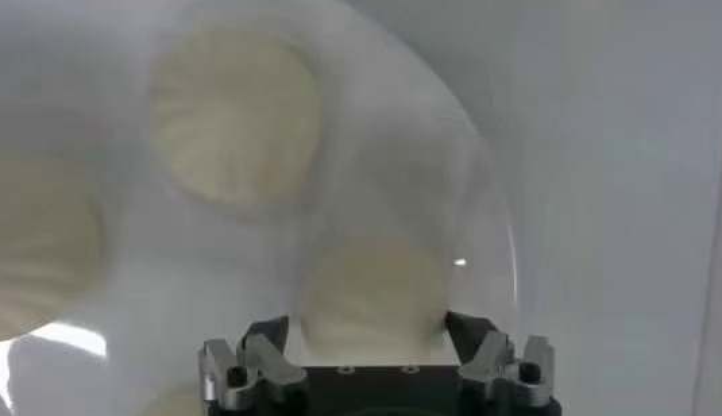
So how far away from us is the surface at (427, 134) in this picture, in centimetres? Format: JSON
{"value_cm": 23.5}
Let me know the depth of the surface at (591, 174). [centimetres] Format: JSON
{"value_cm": 29.0}
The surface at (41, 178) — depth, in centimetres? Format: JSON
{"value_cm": 19.2}
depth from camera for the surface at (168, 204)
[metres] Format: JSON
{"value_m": 0.215}
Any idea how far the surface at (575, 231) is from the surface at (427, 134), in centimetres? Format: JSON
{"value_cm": 12.7}
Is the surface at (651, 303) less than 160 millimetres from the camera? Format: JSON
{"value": false}
